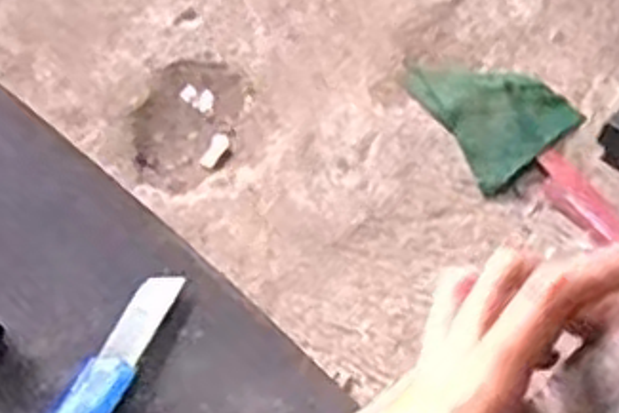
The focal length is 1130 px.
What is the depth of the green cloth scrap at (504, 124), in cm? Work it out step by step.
Opposite edges: (413, 68), (503, 193)
True size ≈ 8.6 cm
Size in the image = √((503 - 413)² + (193 - 68)²) = 154 px
Distance from the camera = focal length × true size / size in the image = 1130 × 8.6 / 154 = 63.1 cm
